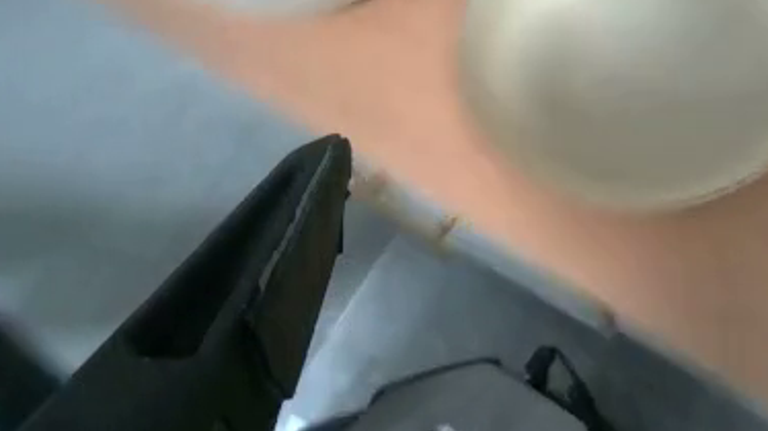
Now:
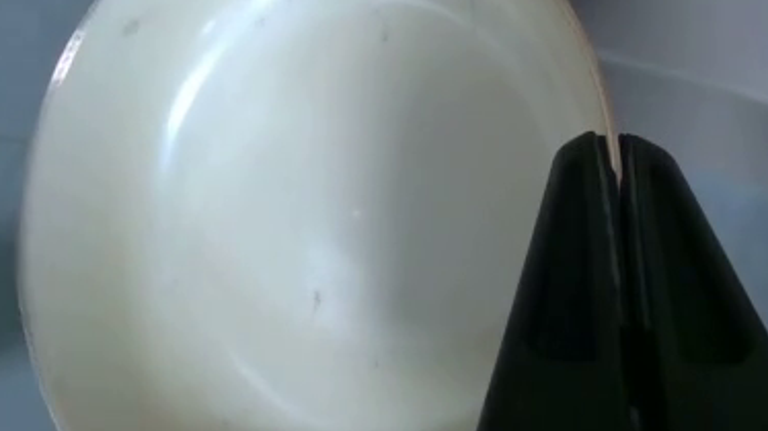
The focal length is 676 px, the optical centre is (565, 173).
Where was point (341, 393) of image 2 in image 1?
out of view
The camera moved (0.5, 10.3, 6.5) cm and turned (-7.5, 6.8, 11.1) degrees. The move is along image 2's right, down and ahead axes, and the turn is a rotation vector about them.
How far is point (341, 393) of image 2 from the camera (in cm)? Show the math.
In image 1: out of view, so can't triangulate
Depth ≈ 18.0 cm
